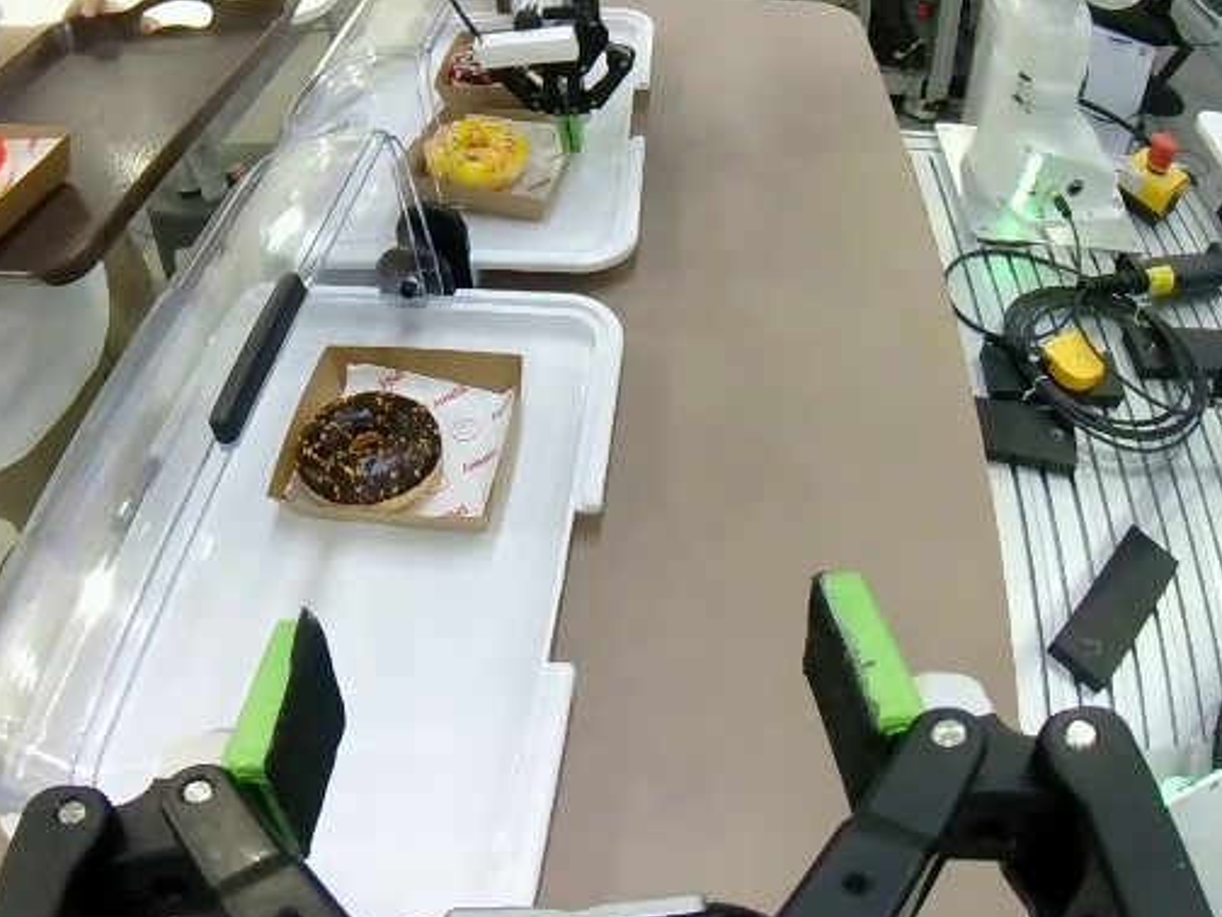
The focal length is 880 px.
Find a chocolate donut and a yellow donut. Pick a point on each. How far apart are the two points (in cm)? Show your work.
Chocolate donut: at (372, 450), depth ≈ 54.7 cm
Yellow donut: at (478, 151), depth ≈ 75.2 cm
Gap in the image plane ≈ 24.6 cm
Depth gap = 75.2 − 54.7 = 20.5 cm
Distance = √(gap in the image plane² + depth gap²) = √(24.6² + 20.5²) = 32.0 cm
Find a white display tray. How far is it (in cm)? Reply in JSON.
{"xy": [440, 619], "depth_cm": 48.0}
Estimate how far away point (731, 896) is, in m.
0.365
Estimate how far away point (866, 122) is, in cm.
79.8
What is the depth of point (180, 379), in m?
0.421
